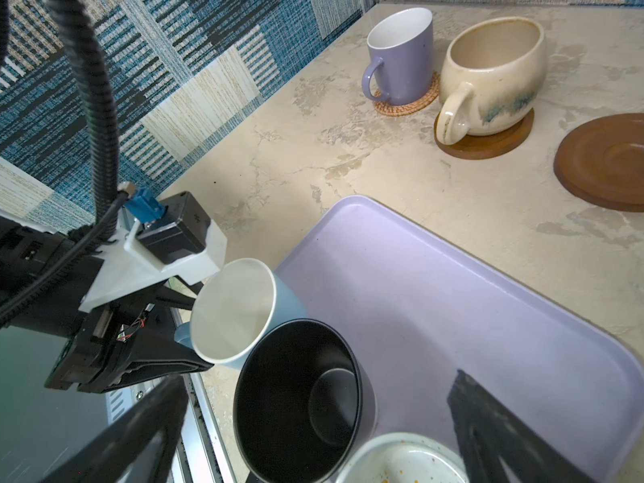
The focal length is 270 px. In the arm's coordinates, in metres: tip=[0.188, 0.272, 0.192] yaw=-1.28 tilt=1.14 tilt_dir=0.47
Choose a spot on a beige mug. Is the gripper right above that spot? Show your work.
Beige mug: at (493, 71)
Where the gripper would land: (392, 426)
Offset right in the image ≈ 0.154 m
Offset up in the image ≈ 0.258 m
Image right, in the arm's axes = (cos(yaw), sin(yaw)) = (cos(-1.28), sin(-1.28)) = (0.287, -0.958)
Image up, in the arm's axes = (-sin(yaw), cos(yaw)) = (0.958, 0.287)
Move = offset right * image right + offset up * image up = 0.154 * (0.287, -0.958) + 0.258 * (0.958, 0.287) = (0.291, -0.073) m
New position = tip + move = (0.188, 0.272) + (0.291, -0.073) = (0.479, 0.199) m
Distance to move = sqrt(0.291^2 + (-0.073)^2) = 0.300 m
Lined up (within 0.02 m)? 0.300 >= 0.02, so no
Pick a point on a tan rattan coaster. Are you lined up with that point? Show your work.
Tan rattan coaster: at (388, 109)
Where the gripper would land: (392, 426)
Offset right in the image ≈ 0.063 m
Offset up in the image ≈ 0.396 m
Image right, in the arm's axes = (cos(yaw), sin(yaw)) = (cos(-1.28), sin(-1.28)) = (0.287, -0.958)
Image up, in the arm's axes = (-sin(yaw), cos(yaw)) = (0.958, 0.287)
Move = offset right * image right + offset up * image up = 0.063 * (0.287, -0.958) + 0.396 * (0.958, 0.287) = (0.397, 0.053) m
New position = tip + move = (0.188, 0.272) + (0.397, 0.053) = (0.585, 0.325) m
Distance to move = sqrt(0.397^2 + 0.053^2) = 0.401 m
Lined up (within 0.02 m)? 0.401 >= 0.02, so no
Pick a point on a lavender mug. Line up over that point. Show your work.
Lavender mug: at (396, 81)
Where the gripper would land: (392, 426)
Offset right in the image ≈ 0.080 m
Offset up in the image ≈ 0.384 m
Image right, in the arm's axes = (cos(yaw), sin(yaw)) = (cos(-1.28), sin(-1.28)) = (0.287, -0.958)
Image up, in the arm's axes = (-sin(yaw), cos(yaw)) = (0.958, 0.287)
Move = offset right * image right + offset up * image up = 0.080 * (0.287, -0.958) + 0.384 * (0.958, 0.287) = (0.391, 0.034) m
New position = tip + move = (0.188, 0.272) + (0.391, 0.034) = (0.579, 0.306) m
Distance to move = sqrt(0.391^2 + 0.034^2) = 0.392 m
Lined up to begin with (within 0.02 m)? 0.392 >= 0.02, so no
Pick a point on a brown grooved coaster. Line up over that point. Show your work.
Brown grooved coaster: at (632, 162)
Where the gripper would land: (392, 426)
Offset right in the image ≈ 0.259 m
Offset up in the image ≈ 0.189 m
Image right, in the arm's axes = (cos(yaw), sin(yaw)) = (cos(-1.28), sin(-1.28)) = (0.287, -0.958)
Image up, in the arm's axes = (-sin(yaw), cos(yaw)) = (0.958, 0.287)
Move = offset right * image right + offset up * image up = 0.259 * (0.287, -0.958) + 0.189 * (0.958, 0.287) = (0.255, -0.194) m
New position = tip + move = (0.188, 0.272) + (0.255, -0.194) = (0.443, 0.078) m
Distance to move = sqrt(0.255^2 + (-0.194)^2) = 0.320 m
Lined up to begin with (within 0.02 m)? 0.320 >= 0.02, so no
